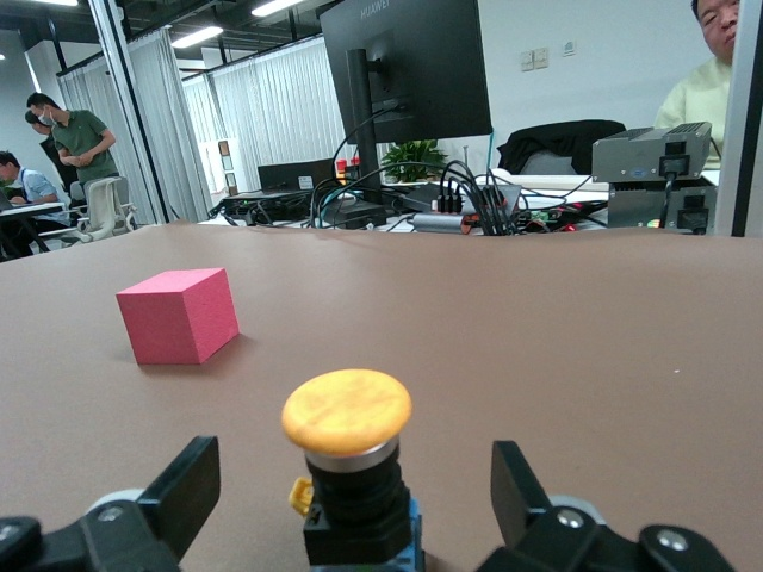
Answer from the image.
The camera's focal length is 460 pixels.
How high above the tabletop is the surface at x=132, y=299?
55 mm
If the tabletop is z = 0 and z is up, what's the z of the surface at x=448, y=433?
0 mm
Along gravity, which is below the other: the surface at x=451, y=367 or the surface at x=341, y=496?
The surface at x=451, y=367
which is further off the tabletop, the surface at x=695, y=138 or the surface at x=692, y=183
The surface at x=695, y=138
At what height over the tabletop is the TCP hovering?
36 mm
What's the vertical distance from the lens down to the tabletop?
145 mm
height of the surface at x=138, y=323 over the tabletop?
36 mm
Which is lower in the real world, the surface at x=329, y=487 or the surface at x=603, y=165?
The surface at x=329, y=487
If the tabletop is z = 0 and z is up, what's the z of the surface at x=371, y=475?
59 mm
